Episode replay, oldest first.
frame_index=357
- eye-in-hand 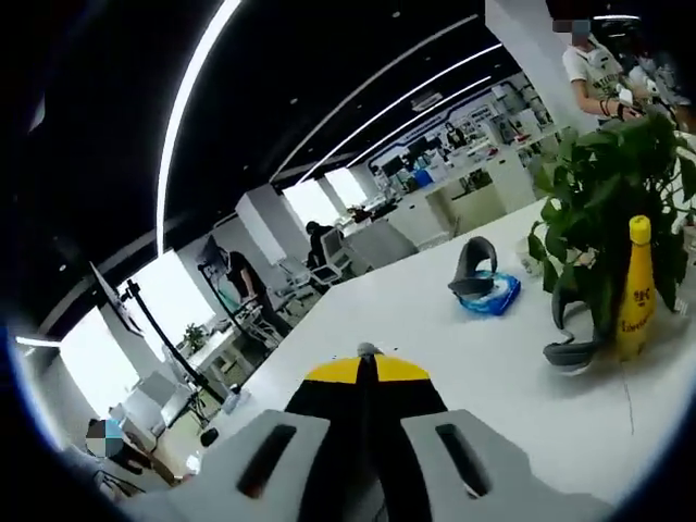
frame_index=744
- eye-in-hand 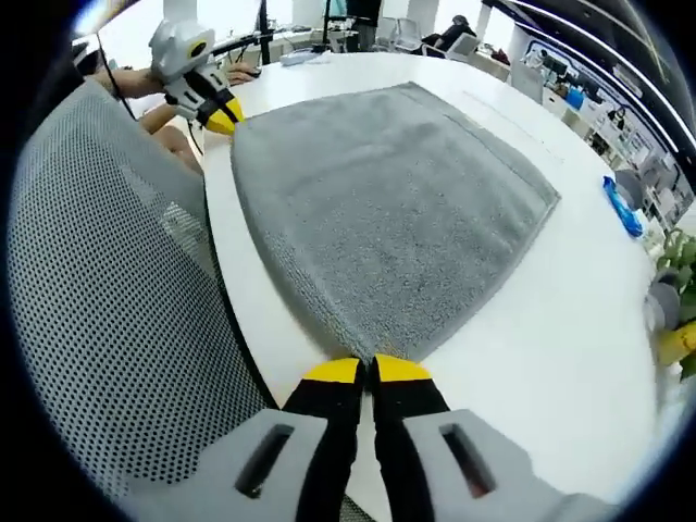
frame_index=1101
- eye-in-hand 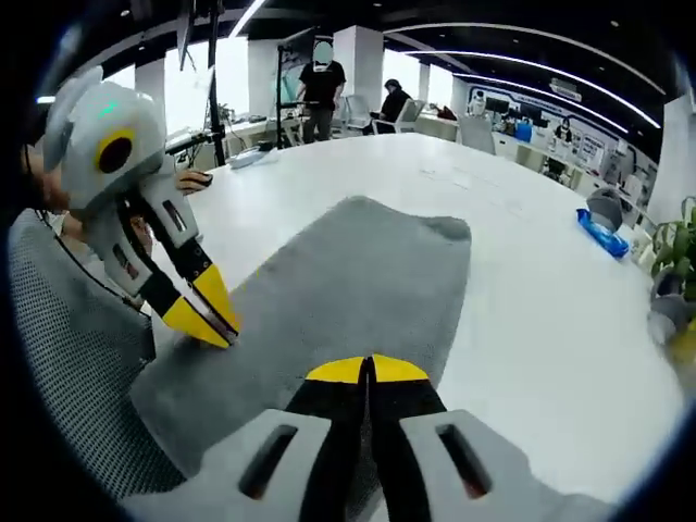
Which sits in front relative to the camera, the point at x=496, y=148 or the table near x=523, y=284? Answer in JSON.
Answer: {"value": "table near x=523, y=284"}
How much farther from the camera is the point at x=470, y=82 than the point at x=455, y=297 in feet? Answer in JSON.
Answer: {"value_ft": 14.8}
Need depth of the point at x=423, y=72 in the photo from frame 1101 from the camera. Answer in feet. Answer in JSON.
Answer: {"value_ft": 14.6}
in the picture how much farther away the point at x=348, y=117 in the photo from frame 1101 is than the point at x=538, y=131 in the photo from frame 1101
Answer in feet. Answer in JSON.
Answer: {"value_ft": 3.1}
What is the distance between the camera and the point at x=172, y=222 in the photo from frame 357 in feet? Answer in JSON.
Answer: {"value_ft": 10.3}
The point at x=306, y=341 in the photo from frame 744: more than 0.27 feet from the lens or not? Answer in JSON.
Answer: {"value": true}
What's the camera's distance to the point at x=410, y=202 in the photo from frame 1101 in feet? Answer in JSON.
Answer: {"value_ft": 1.2}
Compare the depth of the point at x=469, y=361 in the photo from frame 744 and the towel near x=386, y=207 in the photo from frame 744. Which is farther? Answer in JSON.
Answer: {"value": "towel near x=386, y=207 in the photo from frame 744"}
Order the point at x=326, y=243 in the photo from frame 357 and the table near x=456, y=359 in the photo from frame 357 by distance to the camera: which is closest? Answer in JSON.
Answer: {"value": "table near x=456, y=359 in the photo from frame 357"}
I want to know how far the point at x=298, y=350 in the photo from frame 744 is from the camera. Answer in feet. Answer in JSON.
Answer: {"value_ft": 0.4}
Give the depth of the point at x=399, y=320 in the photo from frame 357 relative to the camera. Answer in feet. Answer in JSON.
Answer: {"value_ft": 2.2}
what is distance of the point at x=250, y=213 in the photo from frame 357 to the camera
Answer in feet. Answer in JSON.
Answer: {"value_ft": 14.6}
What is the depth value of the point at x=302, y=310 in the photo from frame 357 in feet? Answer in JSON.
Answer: {"value_ft": 12.9}
